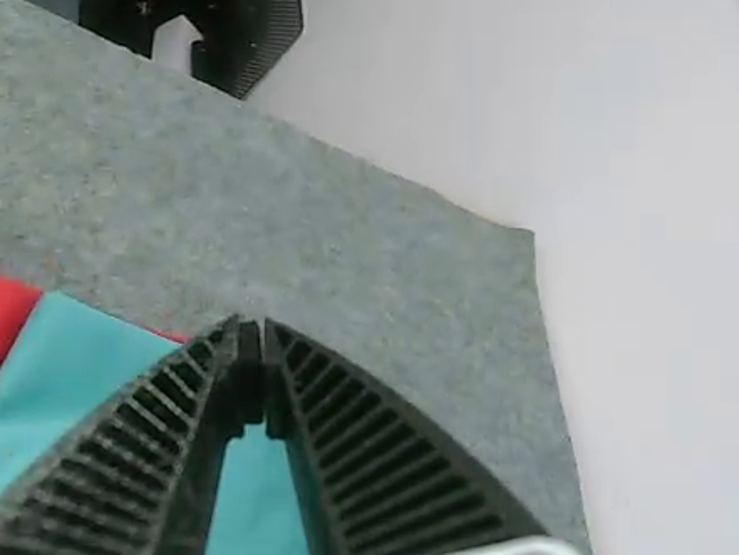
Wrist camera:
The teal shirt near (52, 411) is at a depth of 13.0 in.
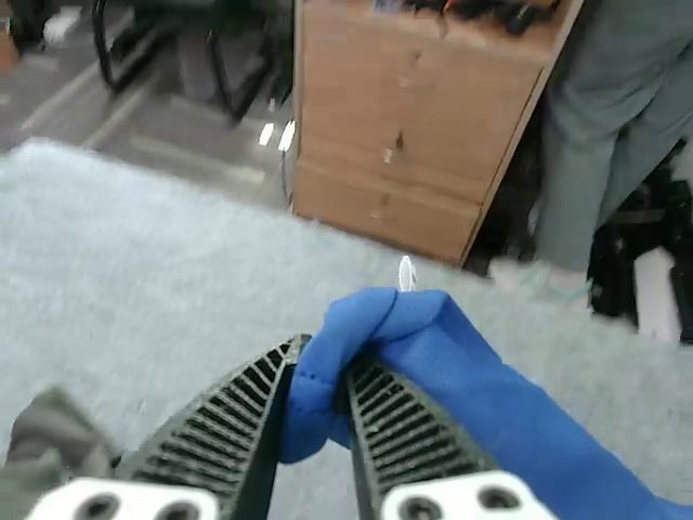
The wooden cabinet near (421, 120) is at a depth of 42.6 in.
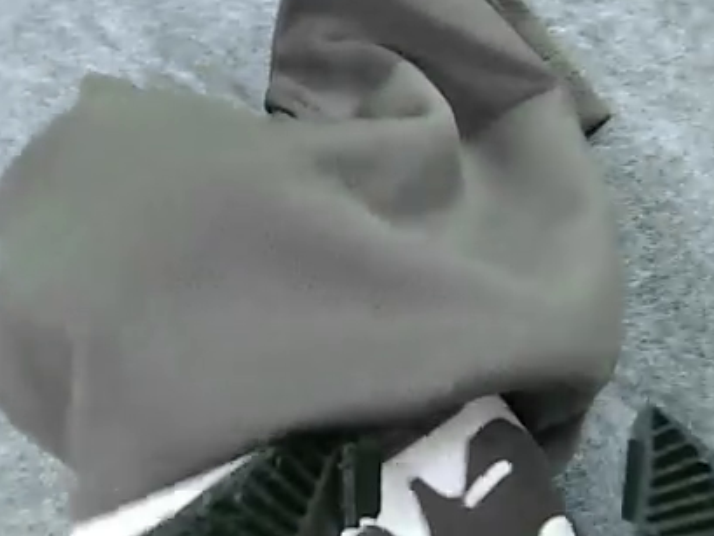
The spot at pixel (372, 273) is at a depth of 4.9 in.
